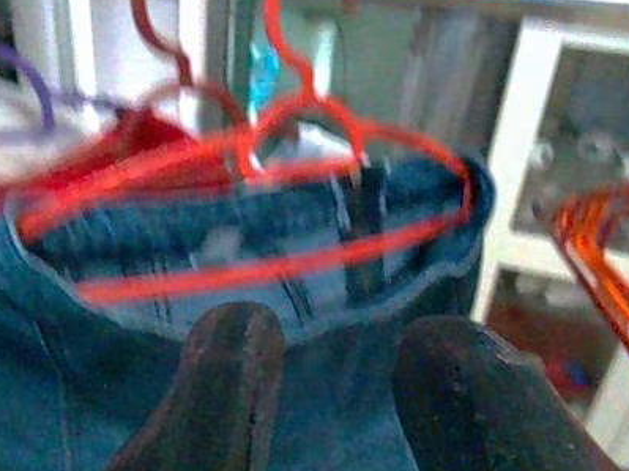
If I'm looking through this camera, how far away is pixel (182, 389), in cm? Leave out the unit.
7.3
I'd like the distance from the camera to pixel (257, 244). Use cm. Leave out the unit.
32.1
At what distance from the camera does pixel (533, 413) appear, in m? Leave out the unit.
0.068
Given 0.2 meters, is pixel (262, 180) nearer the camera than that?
no
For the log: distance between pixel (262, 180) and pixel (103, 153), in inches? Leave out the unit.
6.6
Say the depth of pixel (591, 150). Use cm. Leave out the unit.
103.4
